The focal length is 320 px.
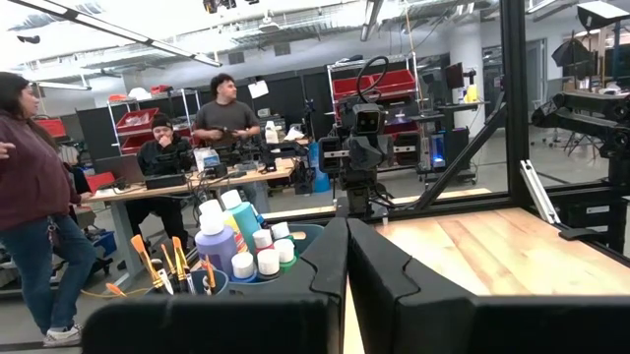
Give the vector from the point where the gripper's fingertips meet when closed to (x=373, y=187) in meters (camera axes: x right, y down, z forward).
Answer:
(0.126, -0.001, 0.667)

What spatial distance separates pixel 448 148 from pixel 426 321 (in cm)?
428.3

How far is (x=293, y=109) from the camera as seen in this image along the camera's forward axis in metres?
4.571

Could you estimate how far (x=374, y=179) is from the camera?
752 millimetres

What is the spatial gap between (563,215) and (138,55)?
17.228 feet

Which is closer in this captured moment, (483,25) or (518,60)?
(518,60)

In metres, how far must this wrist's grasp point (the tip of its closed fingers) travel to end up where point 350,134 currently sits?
0.510

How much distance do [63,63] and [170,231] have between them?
3483 millimetres

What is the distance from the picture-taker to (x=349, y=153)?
0.573 meters

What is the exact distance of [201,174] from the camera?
2216mm

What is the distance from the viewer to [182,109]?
437.1 centimetres

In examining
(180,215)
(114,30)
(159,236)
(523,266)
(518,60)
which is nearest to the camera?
(523,266)

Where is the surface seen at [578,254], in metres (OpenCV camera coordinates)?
(0.412, 0.118, 0.499)

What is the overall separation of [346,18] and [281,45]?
1.049 metres

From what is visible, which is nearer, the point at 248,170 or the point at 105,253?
the point at 248,170

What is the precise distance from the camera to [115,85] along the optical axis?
4.674 m

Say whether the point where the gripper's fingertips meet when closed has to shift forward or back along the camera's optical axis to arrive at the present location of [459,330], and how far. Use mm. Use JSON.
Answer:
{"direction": "back", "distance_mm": 72}

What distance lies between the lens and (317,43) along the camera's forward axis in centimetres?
472.9

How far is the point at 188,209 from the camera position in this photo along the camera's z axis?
3093 mm

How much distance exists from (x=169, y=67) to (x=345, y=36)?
2662mm

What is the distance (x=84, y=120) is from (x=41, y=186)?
3.471 meters

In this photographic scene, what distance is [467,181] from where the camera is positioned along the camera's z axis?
155.93 inches

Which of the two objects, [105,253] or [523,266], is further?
[105,253]

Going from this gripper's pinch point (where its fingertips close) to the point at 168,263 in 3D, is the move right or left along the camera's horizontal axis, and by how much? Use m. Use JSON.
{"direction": "left", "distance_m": 0.173}

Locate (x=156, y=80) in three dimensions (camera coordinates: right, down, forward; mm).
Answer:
(-2436, -1504, 4773)

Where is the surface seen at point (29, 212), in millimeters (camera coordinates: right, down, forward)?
(-1503, 173, 1643)

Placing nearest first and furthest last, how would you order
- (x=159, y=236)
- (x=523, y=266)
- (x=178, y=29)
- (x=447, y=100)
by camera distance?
(x=523, y=266)
(x=159, y=236)
(x=178, y=29)
(x=447, y=100)
